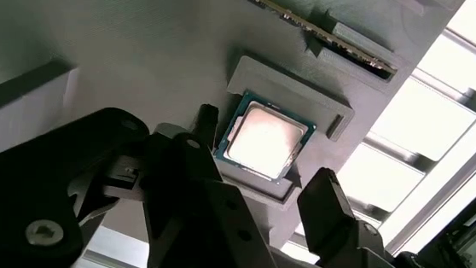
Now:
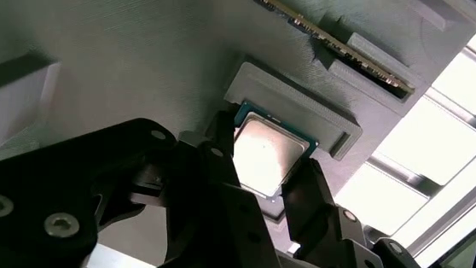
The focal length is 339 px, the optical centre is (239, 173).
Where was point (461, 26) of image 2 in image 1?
[439, 10]
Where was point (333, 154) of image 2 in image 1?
[329, 136]
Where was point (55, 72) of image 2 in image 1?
[75, 78]
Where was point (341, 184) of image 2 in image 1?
[340, 165]
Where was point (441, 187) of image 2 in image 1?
[435, 162]
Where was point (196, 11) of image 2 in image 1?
[197, 13]
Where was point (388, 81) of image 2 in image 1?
[372, 64]
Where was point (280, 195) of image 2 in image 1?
[284, 177]
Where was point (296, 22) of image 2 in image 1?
[285, 17]
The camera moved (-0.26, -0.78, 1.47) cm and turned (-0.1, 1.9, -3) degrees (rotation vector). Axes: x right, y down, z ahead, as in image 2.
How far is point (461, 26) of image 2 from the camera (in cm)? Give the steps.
In image 1: (439, 10)
Lens distortion: small
With the camera's turn undone = (439, 10) rotated by (0.1, -1.9, 3) degrees = (432, 23)
Parallax in x = 432 - 461 = -29 px
Pixels from centre = 432 - 239 = 193 px
Depth = (focal length · move right - pixels from centre · move ahead) / parallax = (339 · (-0.26) - 193 · 1.47) / (-29) = (-88.14 - 283.71) / (-29) = -371.85 / (-29) = 12.8 cm
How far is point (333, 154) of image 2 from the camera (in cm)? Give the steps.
In image 1: (329, 136)
Lens distortion: small
With the camera's turn undone = (329, 136) rotated by (0.1, -1.9, 3) degrees = (319, 140)
Parallax in x = 319 - 333 = -14 px
Pixels from centre = 319 - 239 = 80 px
Depth = (focal length · move right - pixels from centre · move ahead) / parallax = (339 · (-0.26) - 80 · 1.47) / (-14) = (-88.14 - 117.6) / (-14) = -205.74 / (-14) = 14.7 cm
